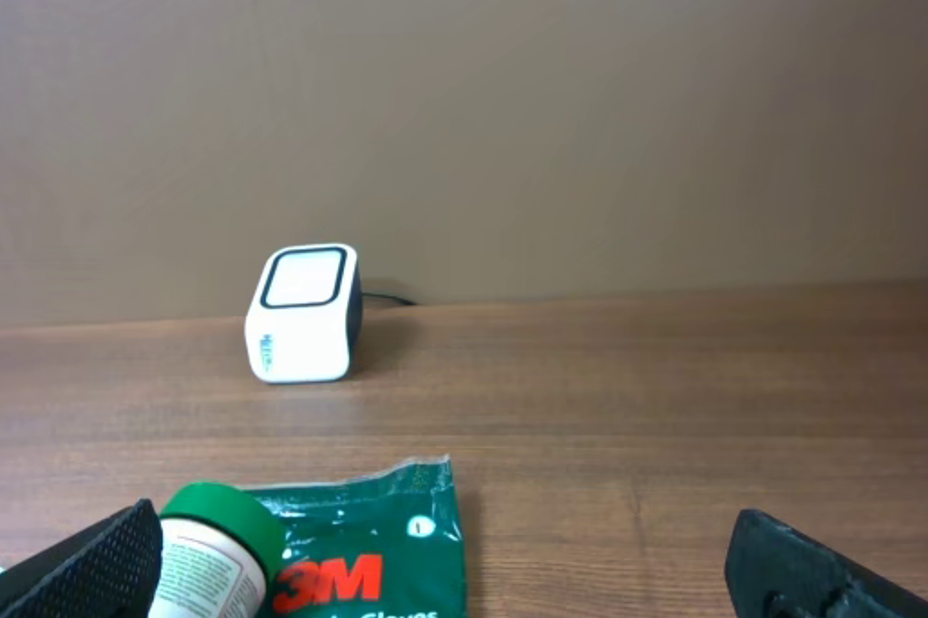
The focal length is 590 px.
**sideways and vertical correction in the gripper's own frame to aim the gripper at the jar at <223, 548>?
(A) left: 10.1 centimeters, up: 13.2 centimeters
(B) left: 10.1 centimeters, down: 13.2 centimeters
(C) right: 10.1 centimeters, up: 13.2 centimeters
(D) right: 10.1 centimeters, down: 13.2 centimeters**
B

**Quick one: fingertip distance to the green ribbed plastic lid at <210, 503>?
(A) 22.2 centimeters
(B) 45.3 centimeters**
A

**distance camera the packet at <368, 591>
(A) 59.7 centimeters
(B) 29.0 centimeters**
B

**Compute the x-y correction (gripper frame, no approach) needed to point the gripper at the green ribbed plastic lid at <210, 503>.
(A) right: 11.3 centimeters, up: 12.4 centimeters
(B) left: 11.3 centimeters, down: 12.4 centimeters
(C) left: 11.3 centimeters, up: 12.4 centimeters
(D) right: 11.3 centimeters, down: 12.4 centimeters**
B

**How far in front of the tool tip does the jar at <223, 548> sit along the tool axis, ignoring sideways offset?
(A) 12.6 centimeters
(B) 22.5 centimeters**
A

